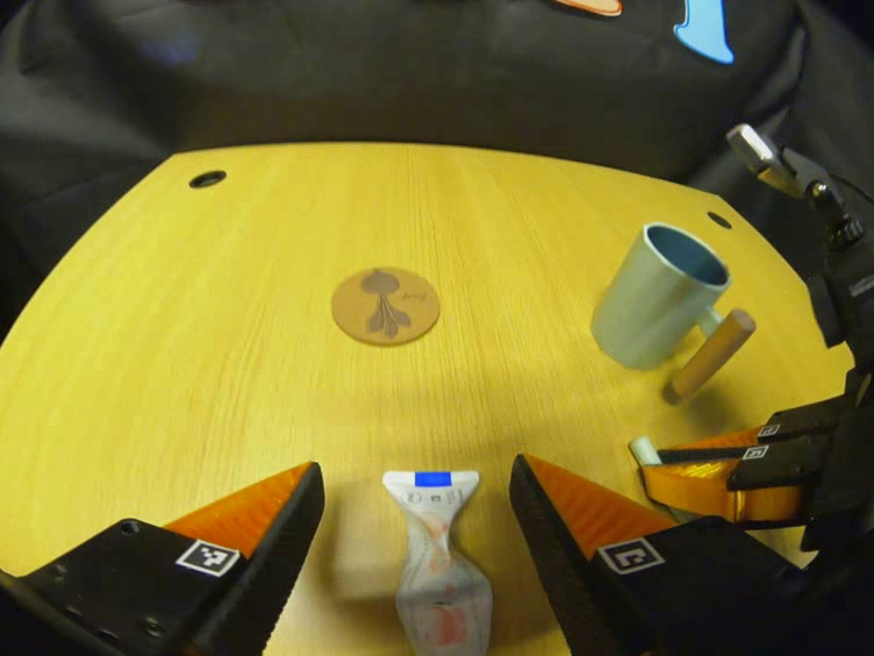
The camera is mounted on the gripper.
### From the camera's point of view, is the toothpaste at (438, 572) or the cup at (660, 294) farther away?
the cup

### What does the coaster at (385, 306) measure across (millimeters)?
82 mm

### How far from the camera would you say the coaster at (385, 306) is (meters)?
0.28 m

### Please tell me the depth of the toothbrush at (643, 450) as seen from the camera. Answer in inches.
8 in

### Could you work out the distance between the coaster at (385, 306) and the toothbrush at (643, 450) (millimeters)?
216 mm

